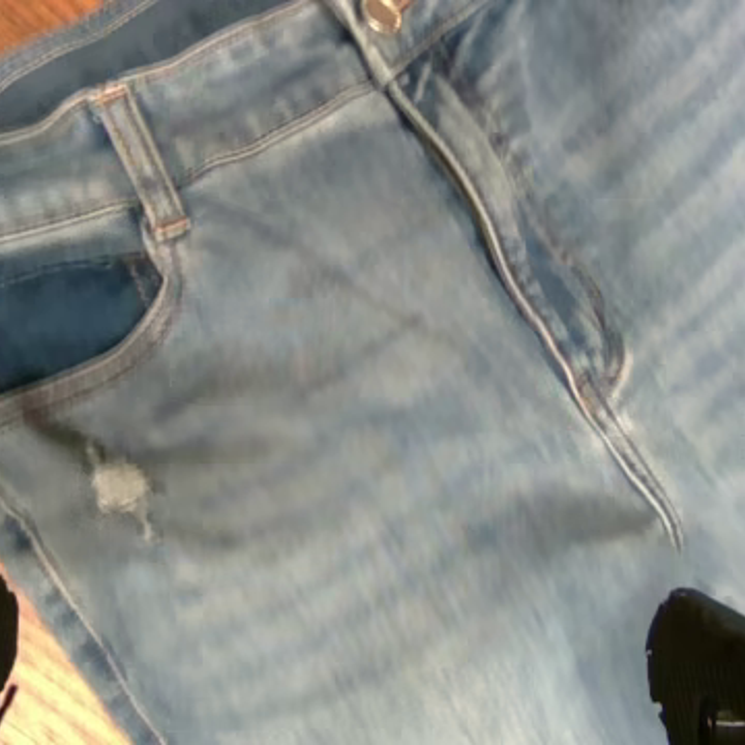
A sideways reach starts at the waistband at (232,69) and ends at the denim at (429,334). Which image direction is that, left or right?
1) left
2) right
2) right
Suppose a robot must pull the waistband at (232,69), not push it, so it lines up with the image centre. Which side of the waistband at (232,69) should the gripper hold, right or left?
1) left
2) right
2) right
